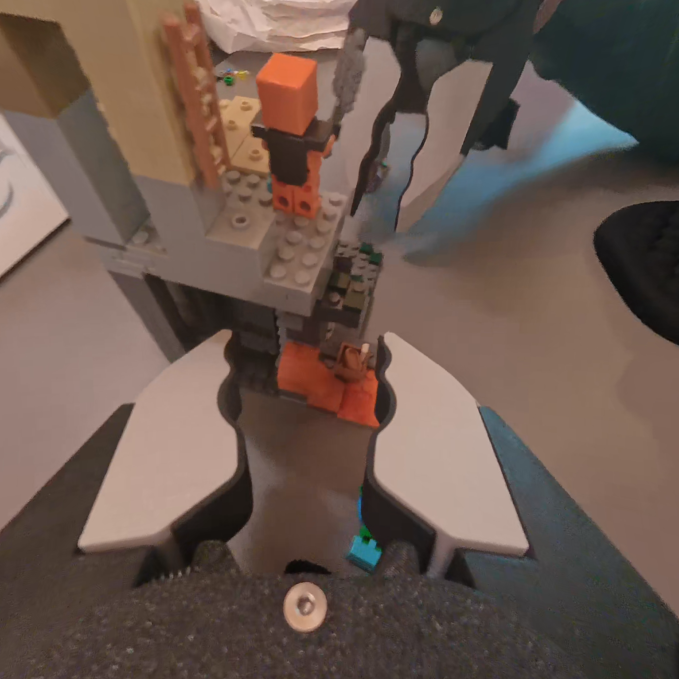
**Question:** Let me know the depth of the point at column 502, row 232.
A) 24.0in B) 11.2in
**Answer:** B

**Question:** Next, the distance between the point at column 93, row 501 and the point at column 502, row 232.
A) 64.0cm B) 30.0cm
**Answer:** B

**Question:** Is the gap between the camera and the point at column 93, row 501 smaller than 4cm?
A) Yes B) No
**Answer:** B

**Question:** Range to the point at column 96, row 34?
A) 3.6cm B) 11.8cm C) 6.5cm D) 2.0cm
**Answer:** C

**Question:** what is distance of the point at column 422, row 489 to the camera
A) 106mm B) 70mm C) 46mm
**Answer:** B

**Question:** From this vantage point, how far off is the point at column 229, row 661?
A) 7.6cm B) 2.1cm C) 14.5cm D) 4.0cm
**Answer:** D

